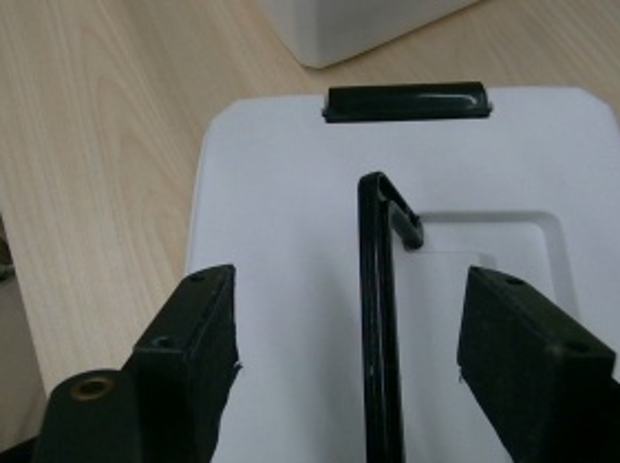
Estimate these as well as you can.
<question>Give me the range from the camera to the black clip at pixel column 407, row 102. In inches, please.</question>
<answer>about 8.3 inches</answer>
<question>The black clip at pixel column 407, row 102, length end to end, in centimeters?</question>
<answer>about 7.1 centimeters</answer>
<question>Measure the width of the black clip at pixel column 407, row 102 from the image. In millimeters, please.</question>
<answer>about 16 millimeters</answer>
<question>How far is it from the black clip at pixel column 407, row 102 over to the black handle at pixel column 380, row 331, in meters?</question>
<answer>about 0.121 meters</answer>
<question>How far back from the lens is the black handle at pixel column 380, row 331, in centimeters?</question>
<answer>about 13.4 centimeters</answer>
